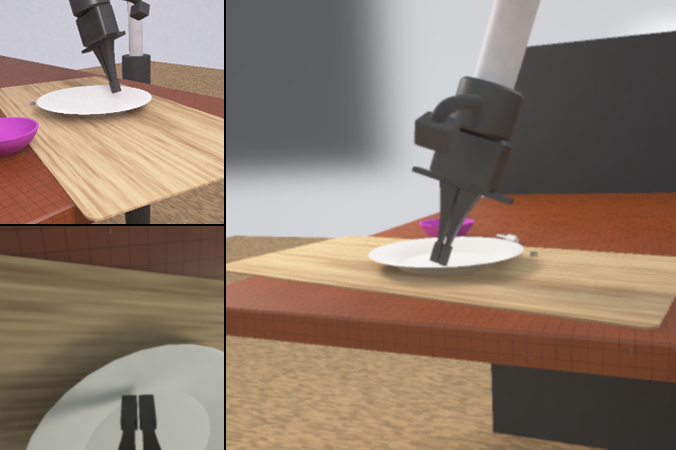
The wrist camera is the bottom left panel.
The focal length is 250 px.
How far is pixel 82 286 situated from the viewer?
136mm

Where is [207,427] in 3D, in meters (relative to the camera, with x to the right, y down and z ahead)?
(0.076, 0.073, 0.193)

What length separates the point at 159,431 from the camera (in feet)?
0.593

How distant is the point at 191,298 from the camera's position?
0.155m

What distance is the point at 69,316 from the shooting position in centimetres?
14.0

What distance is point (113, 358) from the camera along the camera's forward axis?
6.11 inches

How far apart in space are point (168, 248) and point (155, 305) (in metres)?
0.033

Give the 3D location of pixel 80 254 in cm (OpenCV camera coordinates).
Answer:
(-1.6, -4.3, 13.3)

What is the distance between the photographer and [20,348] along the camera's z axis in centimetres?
13.9

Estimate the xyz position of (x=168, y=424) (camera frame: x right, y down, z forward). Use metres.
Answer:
(0.042, 0.065, 0.181)

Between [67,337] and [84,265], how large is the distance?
0.040 meters

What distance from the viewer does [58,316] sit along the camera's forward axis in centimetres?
13.9

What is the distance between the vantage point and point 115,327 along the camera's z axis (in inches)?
5.86

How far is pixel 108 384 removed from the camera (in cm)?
14.4
